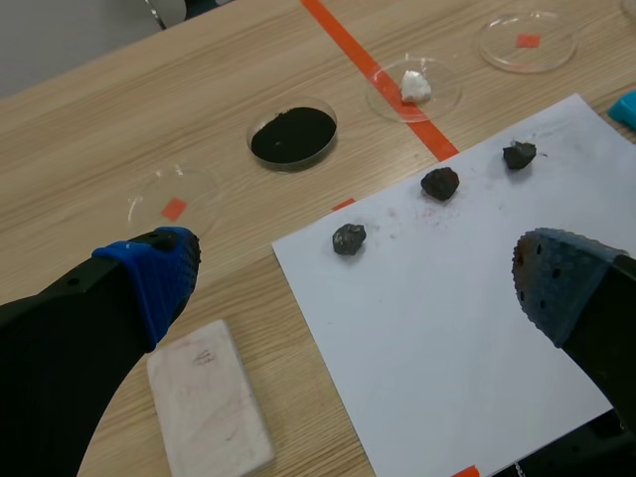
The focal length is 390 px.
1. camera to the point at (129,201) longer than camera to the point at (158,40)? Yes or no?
No
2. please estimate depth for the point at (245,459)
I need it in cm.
About 23.4 centimetres
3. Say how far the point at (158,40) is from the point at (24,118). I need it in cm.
About 19.3 centimetres
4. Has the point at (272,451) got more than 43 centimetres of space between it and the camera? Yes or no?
No
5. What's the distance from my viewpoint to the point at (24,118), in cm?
About 47.5 centimetres
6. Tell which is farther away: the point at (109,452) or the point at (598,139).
The point at (598,139)
